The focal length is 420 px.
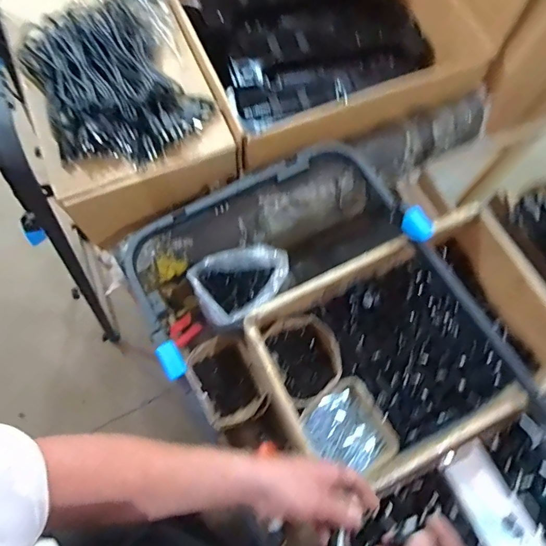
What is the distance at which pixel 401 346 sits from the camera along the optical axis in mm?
870

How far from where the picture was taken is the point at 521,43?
2.724ft

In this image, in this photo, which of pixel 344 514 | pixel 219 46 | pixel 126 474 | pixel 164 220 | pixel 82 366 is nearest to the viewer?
pixel 126 474

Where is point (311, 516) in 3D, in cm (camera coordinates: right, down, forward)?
(4.4, 27.6, 47.3)

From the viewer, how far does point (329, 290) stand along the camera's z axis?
817mm

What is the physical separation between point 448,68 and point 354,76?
0.753ft

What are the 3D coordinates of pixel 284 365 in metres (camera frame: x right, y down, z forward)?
(0.024, 0.187, 0.837)

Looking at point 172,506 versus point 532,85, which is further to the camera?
point 532,85

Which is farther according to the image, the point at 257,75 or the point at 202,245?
the point at 257,75

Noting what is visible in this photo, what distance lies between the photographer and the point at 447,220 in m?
0.810

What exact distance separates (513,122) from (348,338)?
727 millimetres

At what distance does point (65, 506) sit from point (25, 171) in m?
0.546

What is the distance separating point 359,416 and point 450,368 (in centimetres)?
21.1

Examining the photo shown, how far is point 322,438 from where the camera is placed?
803mm

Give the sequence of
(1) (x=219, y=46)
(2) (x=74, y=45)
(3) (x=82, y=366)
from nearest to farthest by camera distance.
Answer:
(2) (x=74, y=45) → (1) (x=219, y=46) → (3) (x=82, y=366)

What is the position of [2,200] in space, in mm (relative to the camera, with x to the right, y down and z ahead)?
(-1090, -290, 1675)

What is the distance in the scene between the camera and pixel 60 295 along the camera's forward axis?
167.5 cm

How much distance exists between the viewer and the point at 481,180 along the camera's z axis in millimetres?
1368

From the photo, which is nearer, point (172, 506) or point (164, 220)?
point (172, 506)

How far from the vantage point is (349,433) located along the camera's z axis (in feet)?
2.647

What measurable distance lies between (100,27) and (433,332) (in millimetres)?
917

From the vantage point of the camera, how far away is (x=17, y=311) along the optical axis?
5.475 feet

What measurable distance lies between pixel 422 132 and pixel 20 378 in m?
1.694
